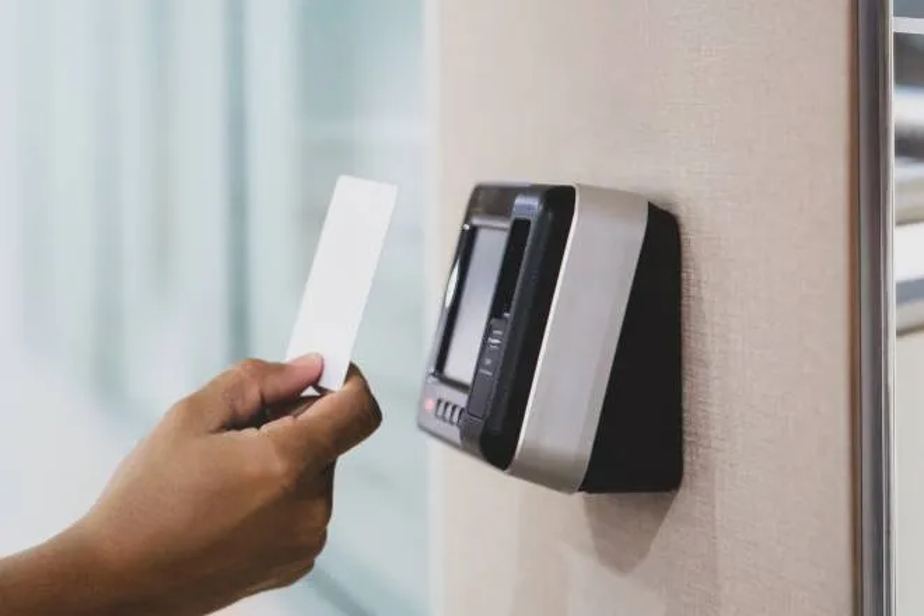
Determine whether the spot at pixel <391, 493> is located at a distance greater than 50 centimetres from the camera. yes
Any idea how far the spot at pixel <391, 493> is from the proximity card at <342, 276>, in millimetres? About 260 millimetres.
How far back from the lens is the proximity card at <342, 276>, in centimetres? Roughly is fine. 84 centimetres or so.
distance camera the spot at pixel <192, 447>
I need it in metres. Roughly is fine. It's roughly 0.80 metres from the lens.
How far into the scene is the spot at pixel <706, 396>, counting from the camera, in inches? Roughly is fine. About 30 inches.
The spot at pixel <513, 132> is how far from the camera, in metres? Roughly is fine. I'd say 0.90 metres.
